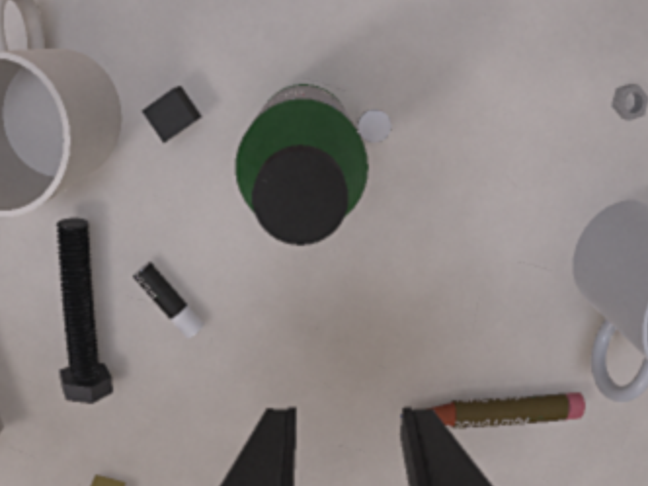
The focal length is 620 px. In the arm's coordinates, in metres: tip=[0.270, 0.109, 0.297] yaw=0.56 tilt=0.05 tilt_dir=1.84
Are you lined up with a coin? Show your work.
Coin: pixel (373, 125)
Where the gripper would land: (326, 213)
Offset right in the image ~ 0.025 m
Offset up in the image ~ 0.051 m
Image right, in the arm's axes = (cos(yaw), sin(yaw)) = (cos(0.56), sin(0.56)) = (0.847, 0.531)
Image up, in the arm's axes = (-sin(yaw), cos(yaw)) = (-0.531, 0.847)
Move = offset right * image right + offset up * image up = 0.025 * (0.847, 0.531) + 0.051 * (-0.531, 0.847) = (-0.006, 0.056) m
Goal = tip + move = (0.270, 0.109) + (-0.006, 0.056) = (0.264, 0.165) m
Distance to move = sqrt((-0.006)**2 + 0.056**2) = 0.056 m
Lined up (within 0.02 m)? 0.056 >= 0.02, so no
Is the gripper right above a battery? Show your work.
Battery: pixel (168, 299)
Where the gripper would land: (326, 213)
Offset right in the image ~ -0.091 m
Offset up in the image ~ -0.051 m
Image right, in the arm's axes = (cos(yaw), sin(yaw)) = (cos(0.56), sin(0.56)) = (0.847, 0.531)
Image up, in the arm's axes = (-sin(yaw), cos(yaw)) = (-0.531, 0.847)
Move = offset right * image right + offset up * image up = -0.091 * (0.847, 0.531) + (-0.051) * (-0.531, 0.847) = (-0.050, -0.092) m
Goal = tip + move = (0.270, 0.109) + (-0.050, -0.092) = (0.220, 0.017) m
Distance to move = sqrt((-0.050)**2 + (-0.092)**2) = 0.105 m
Lined up (within 0.02 m)? 0.105 >= 0.02, so no
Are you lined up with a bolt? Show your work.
Bolt: pixel (79, 317)
Where the gripper would land: (326, 213)
Offset right in the image ~ -0.145 m
Offset up in the image ~ -0.061 m
Image right, in the arm's axes = (cos(yaw), sin(yaw)) = (cos(0.56), sin(0.56)) = (0.847, 0.531)
Image up, in the arm's axes = (-sin(yaw), cos(yaw)) = (-0.531, 0.847)
Move = offset right * image right + offset up * image up = -0.145 * (0.847, 0.531) + (-0.061) * (-0.531, 0.847) = (-0.090, -0.129) m
Goal = tip + move = (0.270, 0.109) + (-0.090, -0.129) = (0.180, -0.020) m
Distance to move = sqrt((-0.090)**2 + (-0.129)**2) = 0.157 m
Lined up (within 0.02 m)? 0.157 >= 0.02, so no
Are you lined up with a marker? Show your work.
Marker: pixel (512, 410)
Where the gripper would land: (326, 213)
Offset right in the image ~ 0.121 m
Offset up in the image ~ -0.127 m
Image right, in the arm's axes = (cos(yaw), sin(yaw)) = (cos(0.56), sin(0.56)) = (0.847, 0.531)
Image up, in the arm's axes = (-sin(yaw), cos(yaw)) = (-0.531, 0.847)
Move = offset right * image right + offset up * image up = 0.121 * (0.847, 0.531) + (-0.127) * (-0.531, 0.847) = (0.170, -0.043) m
Goal = tip + move = (0.270, 0.109) + (0.170, -0.043) = (0.440, 0.066) m
Distance to move = sqrt(0.170**2 + (-0.043)**2) = 0.175 m
Lined up (within 0.02 m)? 0.175 >= 0.02, so no
